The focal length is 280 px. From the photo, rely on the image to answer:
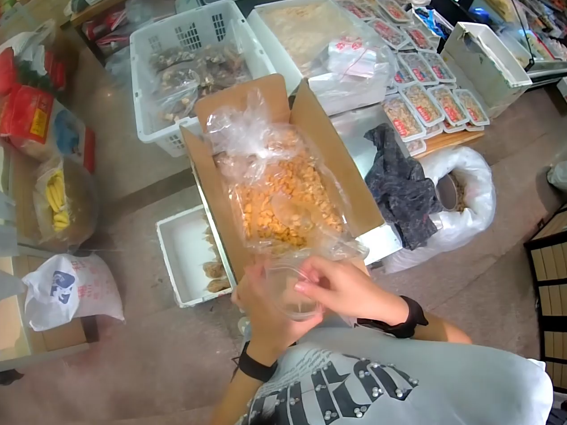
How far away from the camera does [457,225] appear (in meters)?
0.75

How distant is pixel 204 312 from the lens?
1.32 metres

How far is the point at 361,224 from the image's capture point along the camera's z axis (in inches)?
20.02

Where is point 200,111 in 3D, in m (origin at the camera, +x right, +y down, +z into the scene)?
(-0.163, -0.206, 0.516)

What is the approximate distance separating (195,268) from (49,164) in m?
0.98

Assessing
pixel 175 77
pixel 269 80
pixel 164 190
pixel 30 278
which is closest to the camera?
pixel 269 80

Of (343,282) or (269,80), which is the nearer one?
(343,282)

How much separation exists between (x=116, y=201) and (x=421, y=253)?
5.269 feet

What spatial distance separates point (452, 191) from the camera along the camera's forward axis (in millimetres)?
897

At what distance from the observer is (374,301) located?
316 millimetres

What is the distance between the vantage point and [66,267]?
959 millimetres

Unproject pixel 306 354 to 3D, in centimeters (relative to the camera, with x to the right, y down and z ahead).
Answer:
(3.7, 20.3, 35.9)

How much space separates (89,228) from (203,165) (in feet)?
3.45

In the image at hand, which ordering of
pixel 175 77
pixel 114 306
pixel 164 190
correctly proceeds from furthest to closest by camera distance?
1. pixel 164 190
2. pixel 114 306
3. pixel 175 77

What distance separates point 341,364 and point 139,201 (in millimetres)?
1466

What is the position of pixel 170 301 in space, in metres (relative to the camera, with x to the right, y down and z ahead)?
(-0.595, 0.478, 1.328)

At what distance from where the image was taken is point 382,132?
2.342ft

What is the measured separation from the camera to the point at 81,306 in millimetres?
974

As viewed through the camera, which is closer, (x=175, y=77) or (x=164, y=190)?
(x=175, y=77)

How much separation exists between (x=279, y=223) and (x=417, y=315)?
403 millimetres

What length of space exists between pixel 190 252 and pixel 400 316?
1173 mm

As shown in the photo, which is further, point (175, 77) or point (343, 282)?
point (175, 77)

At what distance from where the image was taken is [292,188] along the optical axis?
26.67 inches
